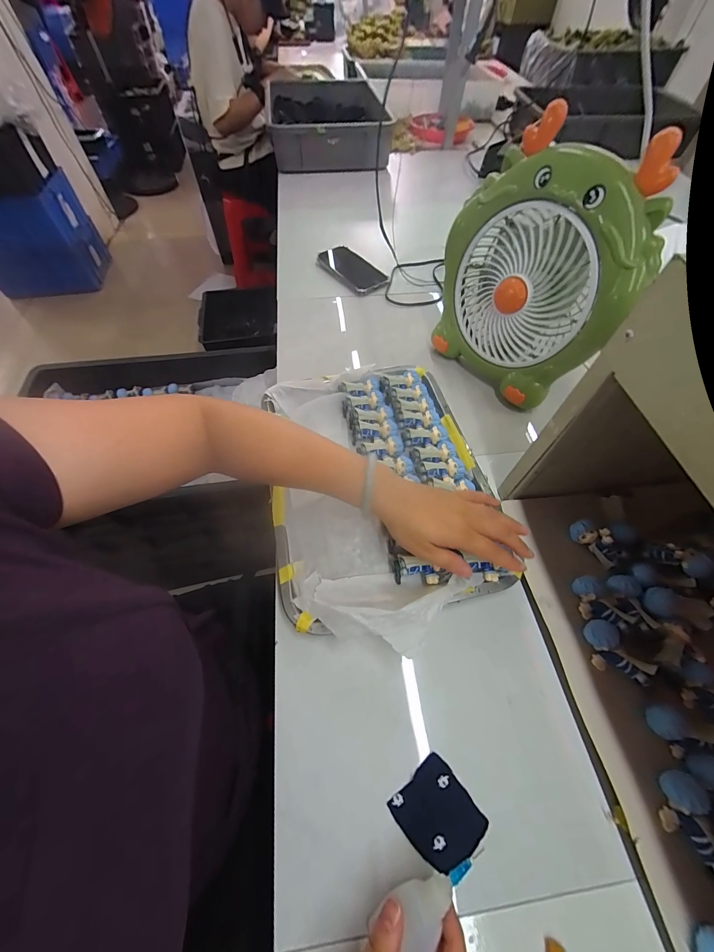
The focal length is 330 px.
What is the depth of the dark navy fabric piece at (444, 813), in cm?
26.8
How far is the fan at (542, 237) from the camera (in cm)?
43.2
